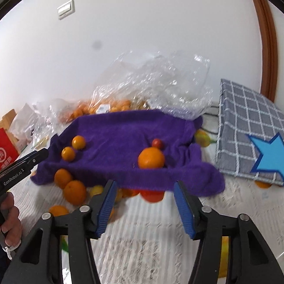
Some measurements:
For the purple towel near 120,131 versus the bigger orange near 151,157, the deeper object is the purple towel.
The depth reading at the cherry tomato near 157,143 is 25 centimetres.
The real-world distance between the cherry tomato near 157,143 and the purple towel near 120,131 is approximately 13 centimetres.
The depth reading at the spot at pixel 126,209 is 18 centimetres.
